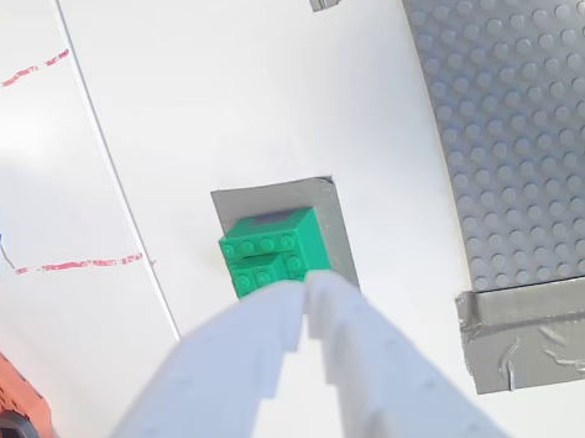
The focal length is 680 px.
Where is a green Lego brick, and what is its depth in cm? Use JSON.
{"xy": [252, 272], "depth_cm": 24.0}
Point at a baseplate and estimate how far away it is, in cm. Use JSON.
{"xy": [508, 24], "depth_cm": 19.8}
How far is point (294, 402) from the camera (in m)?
0.29
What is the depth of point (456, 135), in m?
0.22
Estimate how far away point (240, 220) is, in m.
0.26
